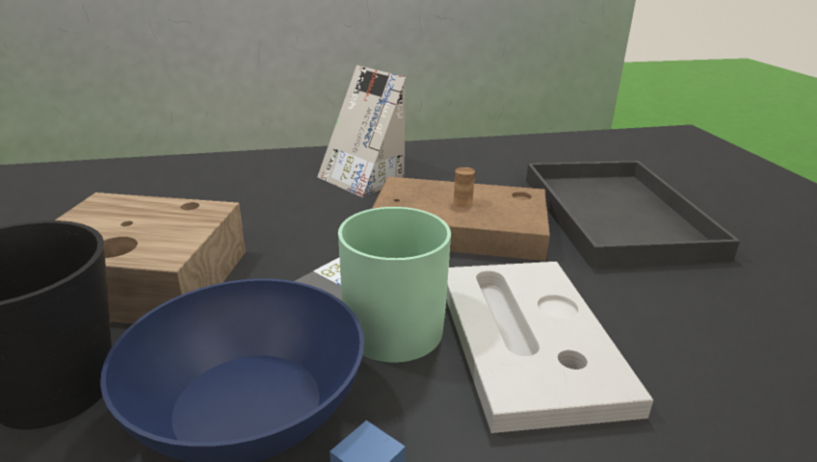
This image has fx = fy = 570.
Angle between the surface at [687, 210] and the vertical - 1 degree
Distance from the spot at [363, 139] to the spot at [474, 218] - 0.160 m
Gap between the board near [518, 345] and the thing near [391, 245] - 0.008 m
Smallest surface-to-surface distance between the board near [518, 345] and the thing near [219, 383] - 0.070 m
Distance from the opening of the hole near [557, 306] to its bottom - 0.004 m
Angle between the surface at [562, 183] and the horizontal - 1 degree
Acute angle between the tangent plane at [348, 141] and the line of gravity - 29 degrees
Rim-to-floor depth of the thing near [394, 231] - 0.069 m
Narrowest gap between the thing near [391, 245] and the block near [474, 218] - 0.076 m
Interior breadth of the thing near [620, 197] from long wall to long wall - 0.114 m
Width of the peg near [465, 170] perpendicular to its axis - 0.017 m
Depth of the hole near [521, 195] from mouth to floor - 0.004 m
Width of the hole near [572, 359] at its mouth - 0.017 m
